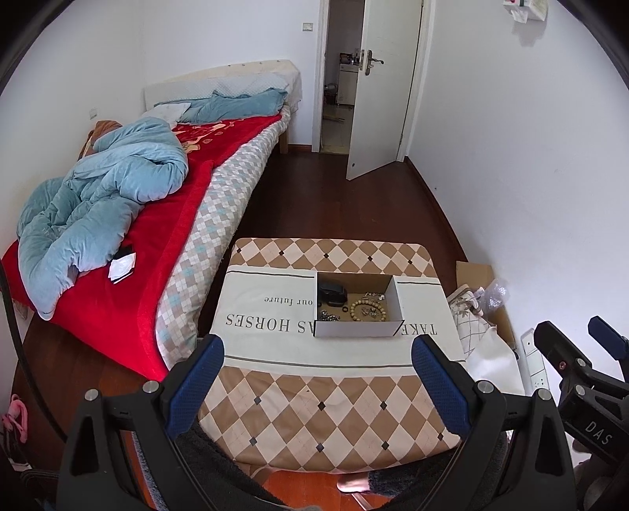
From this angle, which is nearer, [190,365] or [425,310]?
[190,365]

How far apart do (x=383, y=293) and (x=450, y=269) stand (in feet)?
3.087

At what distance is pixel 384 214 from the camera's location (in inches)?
61.60

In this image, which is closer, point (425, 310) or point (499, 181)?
point (425, 310)

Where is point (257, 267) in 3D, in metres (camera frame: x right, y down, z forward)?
(-0.153, 0.001, 0.614)

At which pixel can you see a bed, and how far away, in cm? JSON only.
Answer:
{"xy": [147, 295], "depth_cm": 46.4}

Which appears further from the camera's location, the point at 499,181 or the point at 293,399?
the point at 499,181

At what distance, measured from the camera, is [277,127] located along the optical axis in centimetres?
141.5

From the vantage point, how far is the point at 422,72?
1.468 meters

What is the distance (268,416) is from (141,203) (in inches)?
31.75

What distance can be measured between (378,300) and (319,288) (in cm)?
15.3

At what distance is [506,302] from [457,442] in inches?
31.10

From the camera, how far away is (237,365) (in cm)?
44.0

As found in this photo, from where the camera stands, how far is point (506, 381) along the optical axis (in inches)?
23.98

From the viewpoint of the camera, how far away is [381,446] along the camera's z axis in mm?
343

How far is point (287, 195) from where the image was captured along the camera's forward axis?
165.2 cm

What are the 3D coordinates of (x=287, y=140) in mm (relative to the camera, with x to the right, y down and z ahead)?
(-277, -1206, 2084)

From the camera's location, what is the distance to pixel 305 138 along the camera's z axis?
2124mm
